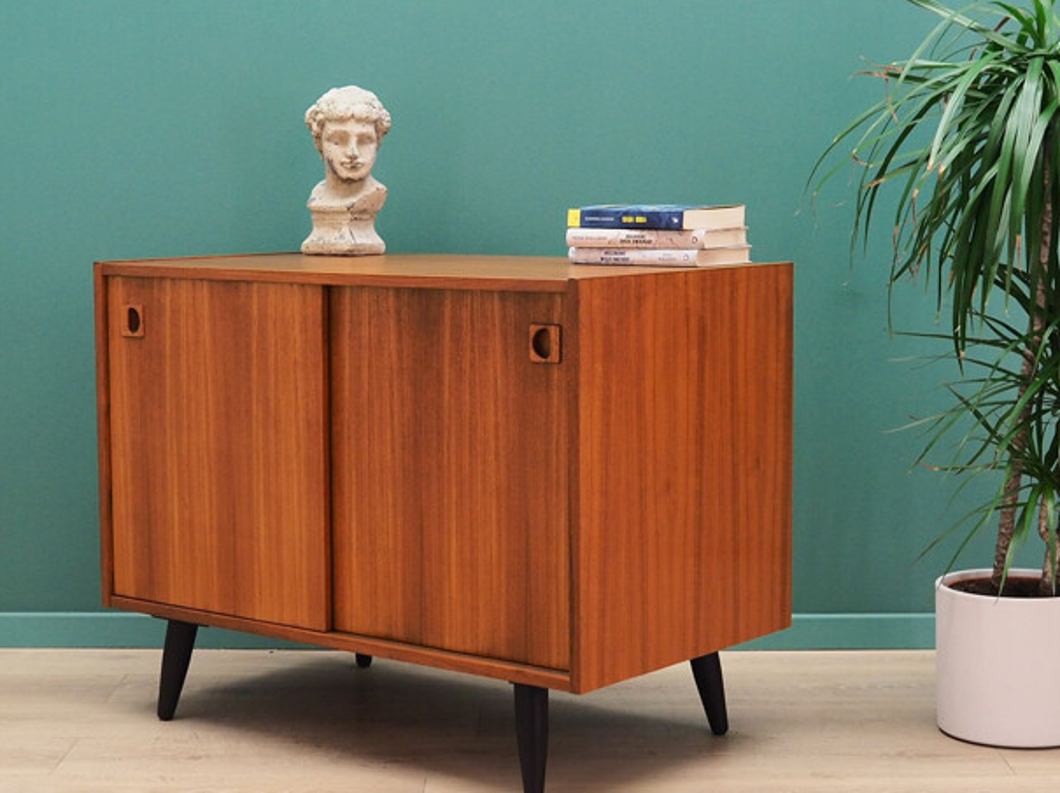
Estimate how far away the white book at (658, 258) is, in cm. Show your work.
Opposite edges: (568, 258), (749, 256)
True size: about 31.0 cm
Apparent size = sqrt((749 - 568)^2 + (258 - 256)^2) = 181 px
Focal length: about 1710 px
Depth = focal length * true size / apparent size = 1710 * 31.0 / 181 = 292.9 cm
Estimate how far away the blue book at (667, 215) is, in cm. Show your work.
Opposite edges: (566, 217), (745, 217)
True size: about 30.2 cm
Apparent size = 745 - 566 = 179 px
Depth = focal length * true size / apparent size = 1710 * 30.2 / 179 = 288.5 cm
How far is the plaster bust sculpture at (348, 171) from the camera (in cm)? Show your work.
Opposite edges: (349, 85), (344, 256)
True size: about 33.8 cm
Apparent size = sqrt((349 - 344)^2 + (256 - 85)^2) = 171 px
Depth = focal length * true size / apparent size = 1710 * 33.8 / 171 = 338.0 cm
